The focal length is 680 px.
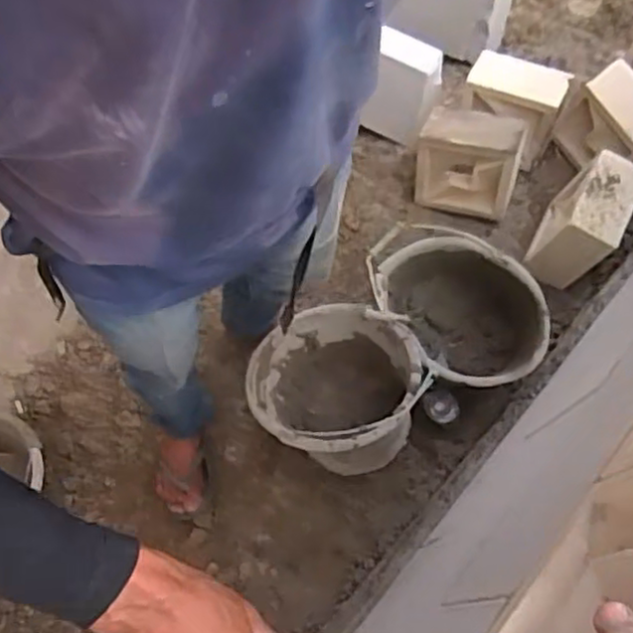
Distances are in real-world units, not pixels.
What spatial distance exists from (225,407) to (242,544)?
0.293 m

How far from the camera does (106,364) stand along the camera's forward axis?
1468 mm

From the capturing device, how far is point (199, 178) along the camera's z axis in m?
0.436

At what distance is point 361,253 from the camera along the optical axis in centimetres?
149.7

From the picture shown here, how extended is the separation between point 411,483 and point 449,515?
0.198 meters

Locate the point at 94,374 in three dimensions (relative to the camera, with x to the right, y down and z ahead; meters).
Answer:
(-0.489, 0.127, 1.461)

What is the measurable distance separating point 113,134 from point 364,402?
1.027m

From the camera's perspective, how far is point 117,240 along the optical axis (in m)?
0.496

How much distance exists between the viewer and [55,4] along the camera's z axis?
233 mm

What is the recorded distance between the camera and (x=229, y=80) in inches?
13.38

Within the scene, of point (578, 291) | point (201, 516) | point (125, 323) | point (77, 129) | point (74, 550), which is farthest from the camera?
point (578, 291)

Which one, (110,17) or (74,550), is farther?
(74,550)

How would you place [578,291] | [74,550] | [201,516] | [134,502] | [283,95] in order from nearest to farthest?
1. [283,95]
2. [74,550]
3. [201,516]
4. [134,502]
5. [578,291]

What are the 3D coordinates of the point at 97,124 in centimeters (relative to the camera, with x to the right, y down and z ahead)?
(-10.1, -8.7, 31.3)

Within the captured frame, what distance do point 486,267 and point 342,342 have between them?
31.1cm

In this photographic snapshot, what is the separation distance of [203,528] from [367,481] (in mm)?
315

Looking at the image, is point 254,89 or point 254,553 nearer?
point 254,89

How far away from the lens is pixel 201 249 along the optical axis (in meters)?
0.511

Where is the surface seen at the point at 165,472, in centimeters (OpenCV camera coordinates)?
(-28.8, 29.6, 125.7)

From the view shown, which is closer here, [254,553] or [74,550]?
[74,550]

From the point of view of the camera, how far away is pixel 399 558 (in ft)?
3.414

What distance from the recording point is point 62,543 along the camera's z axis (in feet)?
1.325

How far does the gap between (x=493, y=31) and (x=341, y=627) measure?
1312mm
